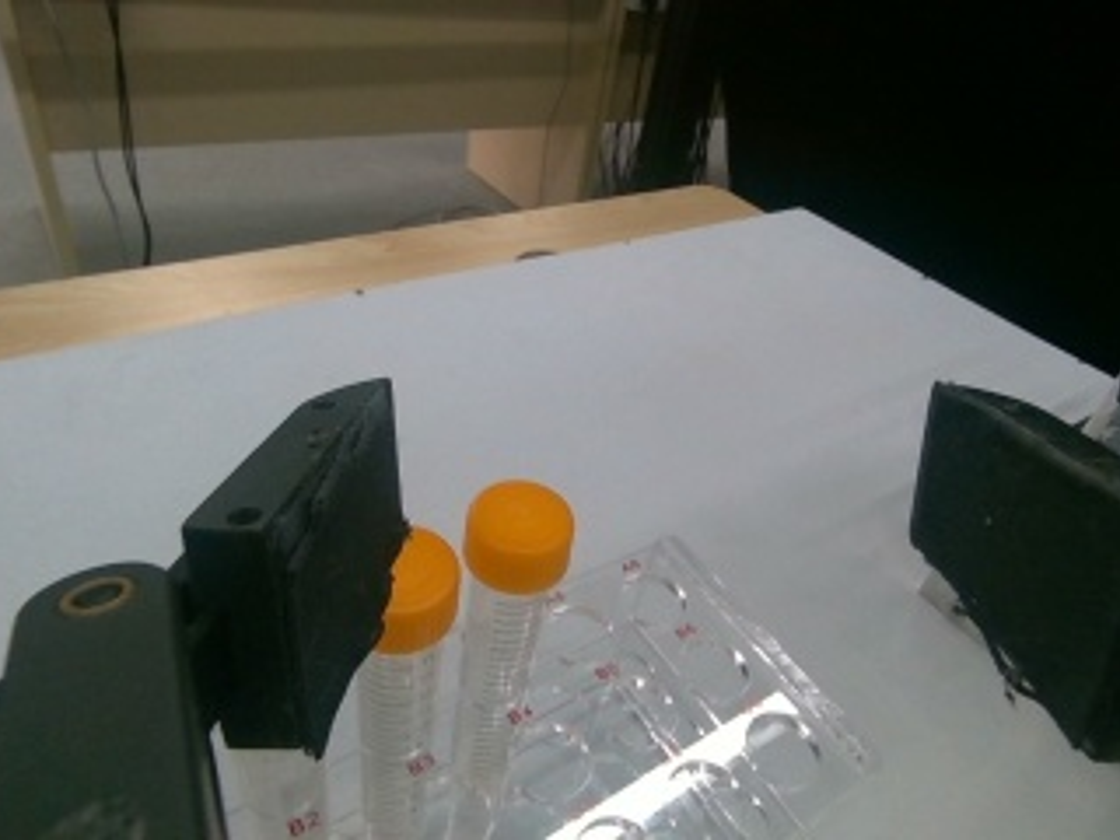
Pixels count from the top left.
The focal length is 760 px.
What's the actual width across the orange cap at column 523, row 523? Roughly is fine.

2 centimeters

